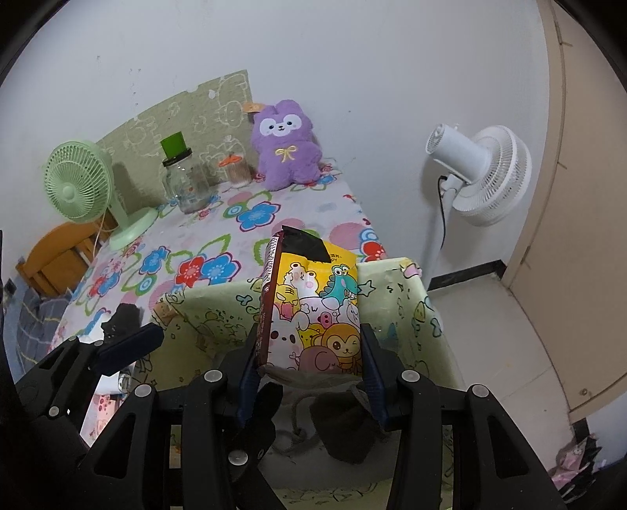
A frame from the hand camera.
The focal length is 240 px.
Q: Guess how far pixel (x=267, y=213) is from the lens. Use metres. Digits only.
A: 0.422
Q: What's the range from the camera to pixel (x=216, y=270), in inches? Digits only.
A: 13.2
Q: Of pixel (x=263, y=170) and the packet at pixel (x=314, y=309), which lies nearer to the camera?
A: packet at pixel (x=314, y=309)
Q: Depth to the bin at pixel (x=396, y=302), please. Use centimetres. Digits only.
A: 16.8
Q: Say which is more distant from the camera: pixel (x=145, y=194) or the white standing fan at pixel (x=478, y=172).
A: pixel (x=145, y=194)
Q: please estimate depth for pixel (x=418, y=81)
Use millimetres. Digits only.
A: 447
